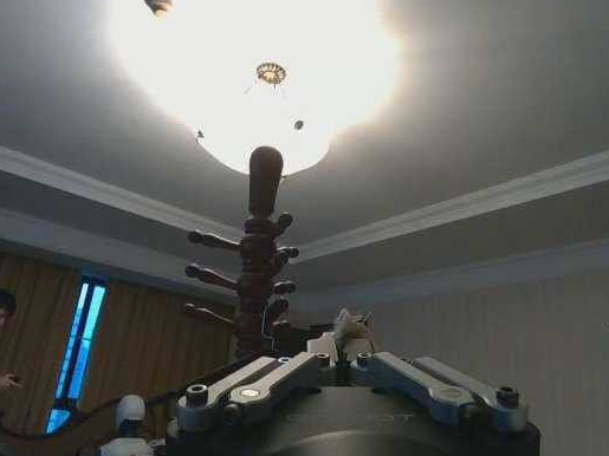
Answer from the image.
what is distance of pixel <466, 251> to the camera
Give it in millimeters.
3722 millimeters

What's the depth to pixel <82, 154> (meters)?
3.020 meters

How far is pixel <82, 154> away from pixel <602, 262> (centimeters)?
367.0 centimeters

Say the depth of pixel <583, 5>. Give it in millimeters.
1639 millimeters

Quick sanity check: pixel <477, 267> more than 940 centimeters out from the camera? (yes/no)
no

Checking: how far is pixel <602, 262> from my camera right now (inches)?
128.6 inches

